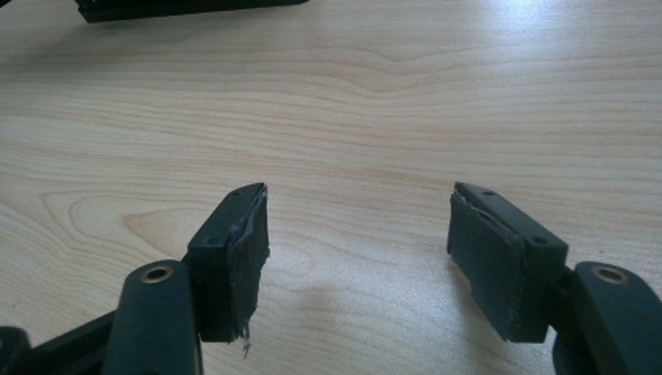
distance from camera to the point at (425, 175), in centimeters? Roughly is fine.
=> Depth: 14 cm.
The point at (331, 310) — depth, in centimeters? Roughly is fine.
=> 12 cm, roughly.
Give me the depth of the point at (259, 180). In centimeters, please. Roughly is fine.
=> The point at (259, 180) sits about 16 cm away.
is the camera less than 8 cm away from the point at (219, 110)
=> No
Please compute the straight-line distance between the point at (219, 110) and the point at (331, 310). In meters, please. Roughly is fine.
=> Looks like 0.14 m.
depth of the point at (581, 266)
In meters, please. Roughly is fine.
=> Estimated at 0.07 m.
